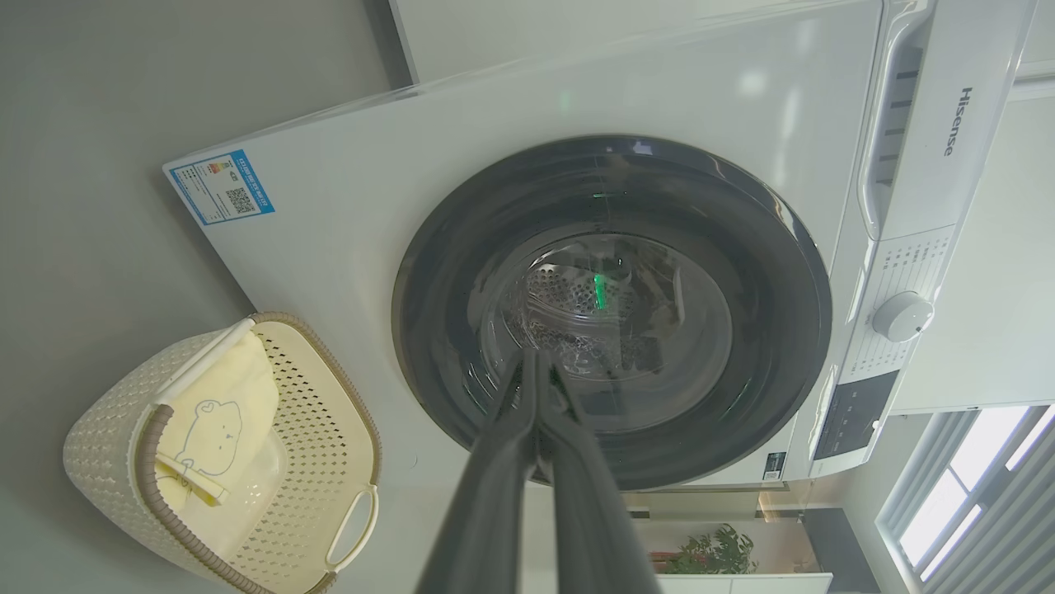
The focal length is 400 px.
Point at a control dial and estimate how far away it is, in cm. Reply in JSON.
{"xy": [902, 316], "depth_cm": 41.5}
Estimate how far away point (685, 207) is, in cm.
35.5
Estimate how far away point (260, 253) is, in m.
0.423
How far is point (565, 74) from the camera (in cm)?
32.4
